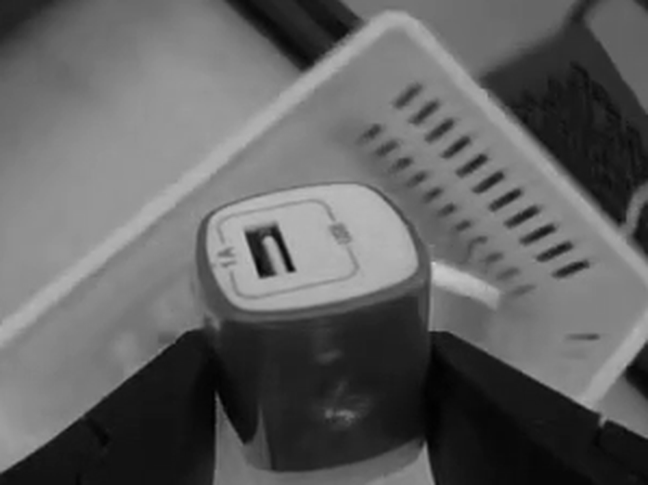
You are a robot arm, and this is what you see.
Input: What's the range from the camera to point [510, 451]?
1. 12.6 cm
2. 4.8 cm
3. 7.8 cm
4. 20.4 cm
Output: 3
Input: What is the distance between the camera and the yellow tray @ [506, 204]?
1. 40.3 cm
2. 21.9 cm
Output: 2
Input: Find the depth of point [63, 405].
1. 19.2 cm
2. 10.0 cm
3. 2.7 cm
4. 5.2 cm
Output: 1
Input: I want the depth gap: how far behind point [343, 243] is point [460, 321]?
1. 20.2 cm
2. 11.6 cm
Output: 2
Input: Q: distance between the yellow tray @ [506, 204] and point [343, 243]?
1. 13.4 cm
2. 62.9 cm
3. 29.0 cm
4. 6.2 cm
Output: 1
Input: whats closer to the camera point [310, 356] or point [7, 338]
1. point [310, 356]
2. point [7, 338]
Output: 1
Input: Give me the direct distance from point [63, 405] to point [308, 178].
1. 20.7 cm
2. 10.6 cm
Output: 2
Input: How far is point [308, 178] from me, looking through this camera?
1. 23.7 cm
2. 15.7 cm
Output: 1
